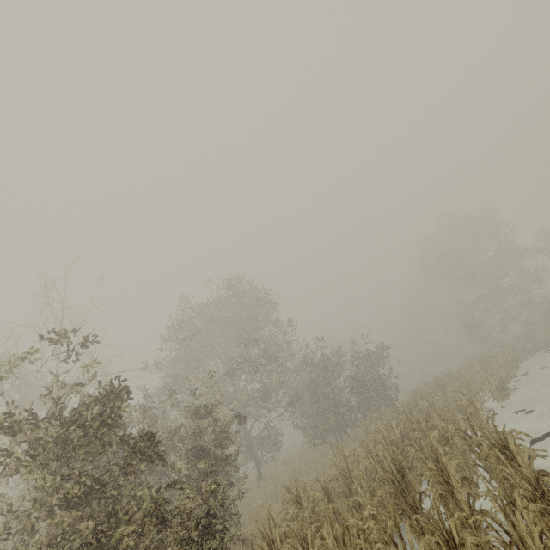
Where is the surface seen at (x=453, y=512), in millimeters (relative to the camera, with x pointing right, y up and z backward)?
(3392, -4519, -5230)

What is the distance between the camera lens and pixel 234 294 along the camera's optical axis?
20.3 m

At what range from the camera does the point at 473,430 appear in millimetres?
6383

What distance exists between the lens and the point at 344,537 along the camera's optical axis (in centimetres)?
432

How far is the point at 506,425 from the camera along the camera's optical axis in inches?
451

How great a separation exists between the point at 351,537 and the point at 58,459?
205 inches

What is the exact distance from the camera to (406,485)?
5832 mm

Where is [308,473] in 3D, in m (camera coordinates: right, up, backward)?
(1.81, -10.83, -15.03)

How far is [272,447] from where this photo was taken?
2064 cm

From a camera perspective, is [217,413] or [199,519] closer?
[199,519]

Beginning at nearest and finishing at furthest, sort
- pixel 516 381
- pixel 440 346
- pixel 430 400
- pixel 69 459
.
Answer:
pixel 69 459, pixel 430 400, pixel 516 381, pixel 440 346

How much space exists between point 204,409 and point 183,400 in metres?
9.16

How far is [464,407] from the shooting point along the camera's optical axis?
11.6 m

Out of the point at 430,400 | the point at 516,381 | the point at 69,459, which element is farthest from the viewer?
the point at 516,381

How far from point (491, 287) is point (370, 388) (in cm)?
2056

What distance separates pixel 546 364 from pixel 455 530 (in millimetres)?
24594

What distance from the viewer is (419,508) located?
5.57 meters

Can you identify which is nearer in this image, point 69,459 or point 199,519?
point 69,459

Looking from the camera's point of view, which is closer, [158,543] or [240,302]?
[158,543]

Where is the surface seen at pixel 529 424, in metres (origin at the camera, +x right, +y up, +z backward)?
(9.98, -5.84, -10.77)

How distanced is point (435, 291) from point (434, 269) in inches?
551
